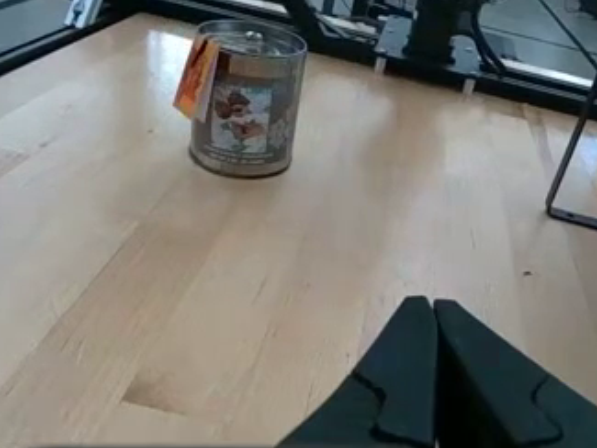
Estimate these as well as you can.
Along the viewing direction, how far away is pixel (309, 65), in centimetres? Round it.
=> Approximately 65 centimetres.
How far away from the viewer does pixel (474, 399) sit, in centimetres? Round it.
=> Approximately 7 centimetres.
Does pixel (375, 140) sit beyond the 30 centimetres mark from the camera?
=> Yes.
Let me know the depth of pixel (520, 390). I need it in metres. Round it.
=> Approximately 0.07 metres.
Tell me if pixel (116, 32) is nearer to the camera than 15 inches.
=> No.
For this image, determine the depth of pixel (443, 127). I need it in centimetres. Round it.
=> Approximately 57 centimetres.
